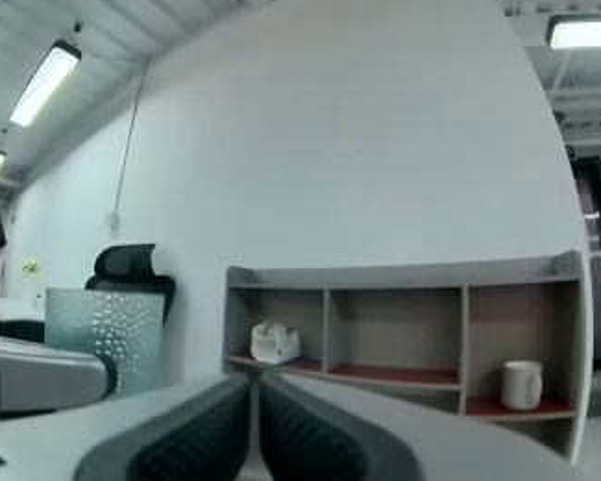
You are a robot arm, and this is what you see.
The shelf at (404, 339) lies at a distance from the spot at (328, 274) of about 268 mm.
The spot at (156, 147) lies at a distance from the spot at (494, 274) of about 1559 mm.
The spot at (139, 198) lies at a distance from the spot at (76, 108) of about 1823 mm.
